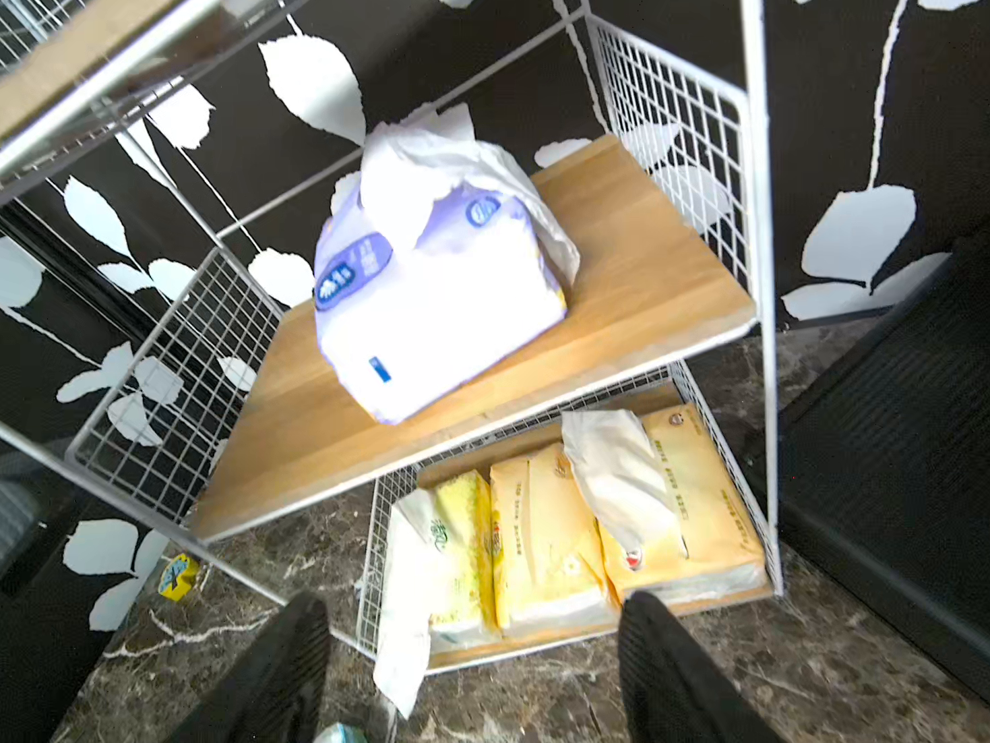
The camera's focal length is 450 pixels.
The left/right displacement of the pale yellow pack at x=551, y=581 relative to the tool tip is 2.3 inches to the right.
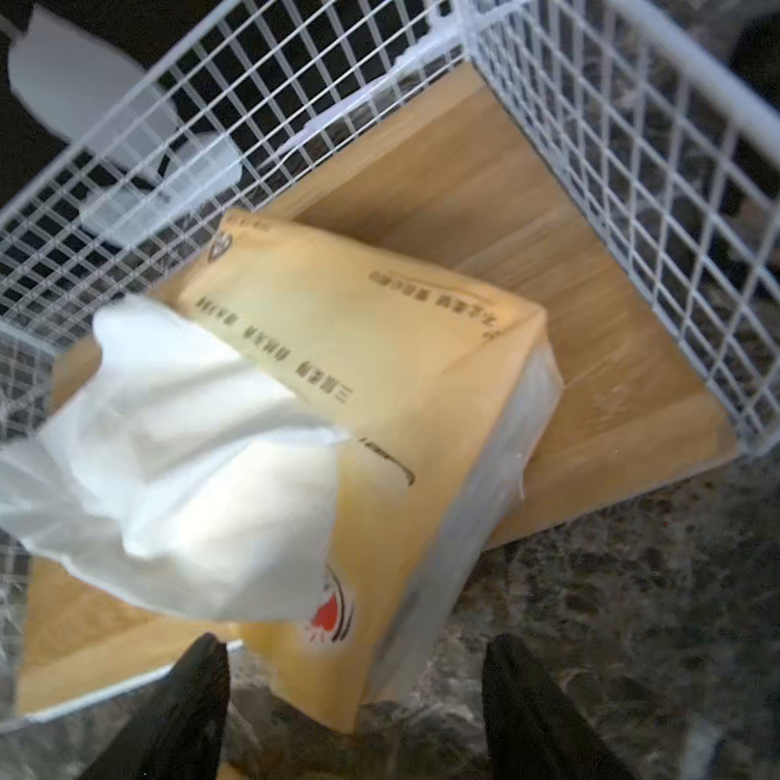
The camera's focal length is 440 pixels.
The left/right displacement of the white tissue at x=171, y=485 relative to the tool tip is 1.8 inches to the left.
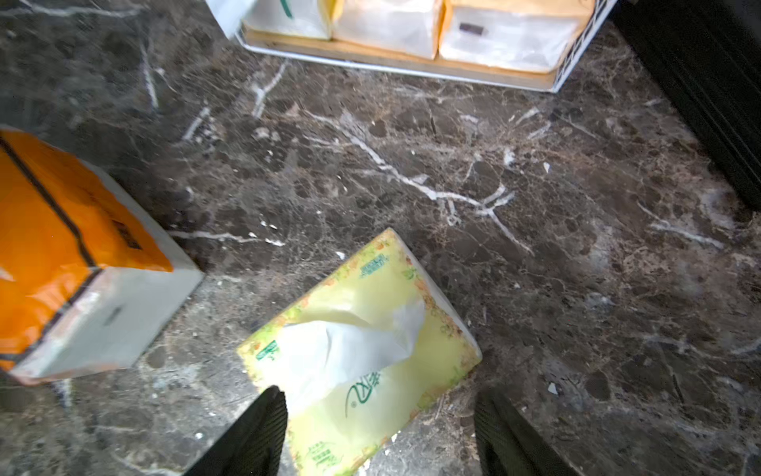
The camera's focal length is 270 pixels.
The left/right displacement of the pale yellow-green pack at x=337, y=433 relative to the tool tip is 0.9 inches to the left.
